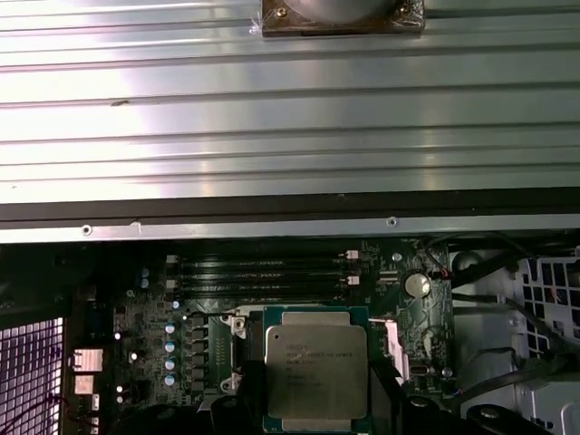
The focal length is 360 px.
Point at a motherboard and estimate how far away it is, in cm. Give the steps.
Pixel: (190, 319)
Endpoints: (112, 330), (451, 313)
Size in the image = sqrt((451 - 112)**2 + (330 - 313)**2) = 339 px
Physical size ~ 28.6 cm
Distance = focal length * physical size / size in the image = 360 * 28.6 / 339 = 30.4 cm
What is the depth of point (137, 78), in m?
0.35
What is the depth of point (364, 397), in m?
0.14
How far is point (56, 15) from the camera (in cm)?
36.5
